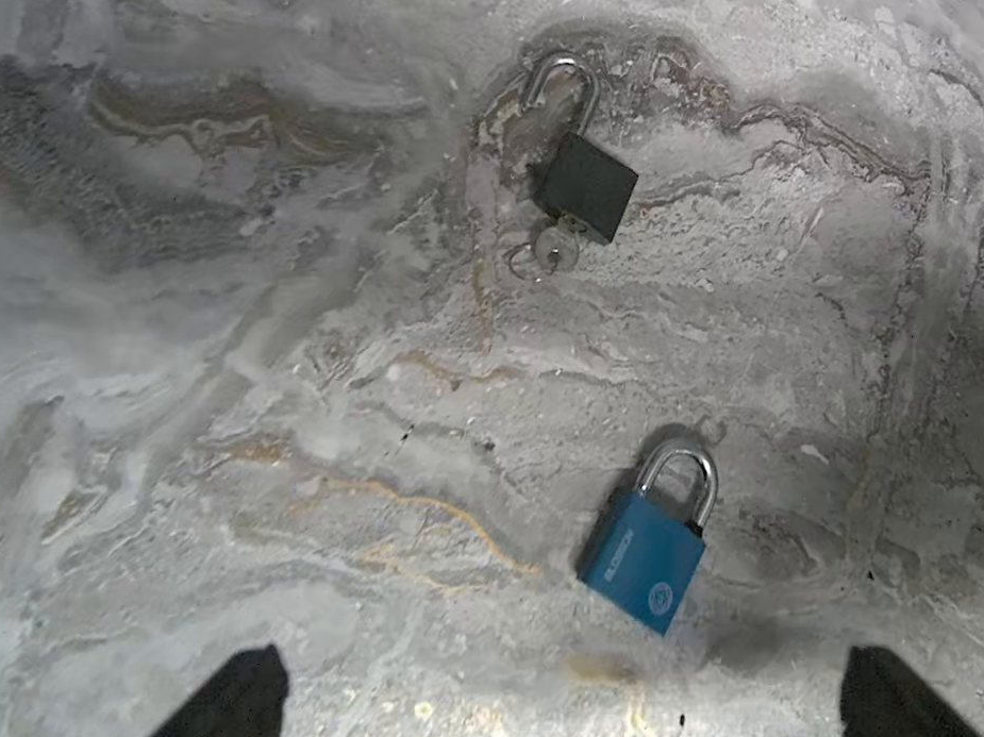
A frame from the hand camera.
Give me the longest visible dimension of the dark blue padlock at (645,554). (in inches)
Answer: roughly 2.4 inches
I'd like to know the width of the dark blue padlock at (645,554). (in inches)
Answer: roughly 1.4 inches
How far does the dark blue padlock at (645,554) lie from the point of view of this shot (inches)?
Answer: roughly 9.8 inches
